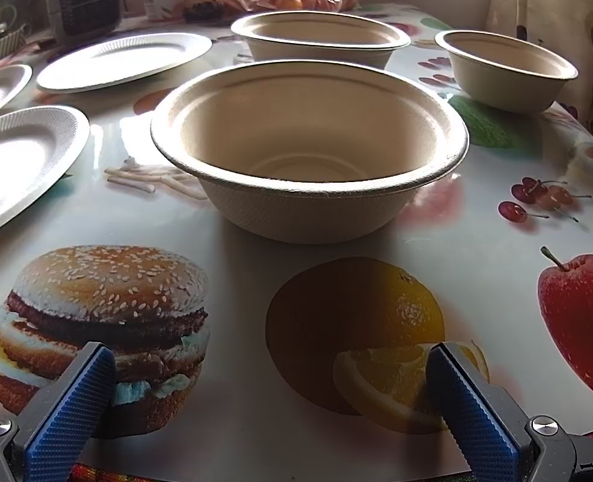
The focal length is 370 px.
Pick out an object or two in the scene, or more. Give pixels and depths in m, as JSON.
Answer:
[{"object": "bench", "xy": [483, 252], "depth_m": 0.156}]

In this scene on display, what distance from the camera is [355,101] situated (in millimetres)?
190

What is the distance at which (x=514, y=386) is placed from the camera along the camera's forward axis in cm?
10.9

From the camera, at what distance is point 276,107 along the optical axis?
7.64 inches

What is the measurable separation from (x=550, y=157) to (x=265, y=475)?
26.5cm

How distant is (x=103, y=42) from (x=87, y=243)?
1.427 feet

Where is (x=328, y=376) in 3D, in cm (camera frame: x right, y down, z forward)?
(1.1, 4.3, 11.3)

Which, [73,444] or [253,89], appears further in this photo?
[253,89]

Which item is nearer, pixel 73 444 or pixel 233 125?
pixel 73 444

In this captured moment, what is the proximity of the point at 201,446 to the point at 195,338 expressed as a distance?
38 mm

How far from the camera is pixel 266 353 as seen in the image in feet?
0.39

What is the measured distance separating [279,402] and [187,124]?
4.74 inches

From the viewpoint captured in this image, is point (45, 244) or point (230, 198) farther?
point (45, 244)

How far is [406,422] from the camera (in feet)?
0.34

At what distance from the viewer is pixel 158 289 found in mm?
134

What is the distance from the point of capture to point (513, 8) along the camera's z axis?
1.867 feet

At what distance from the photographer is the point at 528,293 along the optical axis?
0.14 m

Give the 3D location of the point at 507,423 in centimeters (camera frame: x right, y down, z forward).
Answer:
(4.9, 4.1, 6.8)
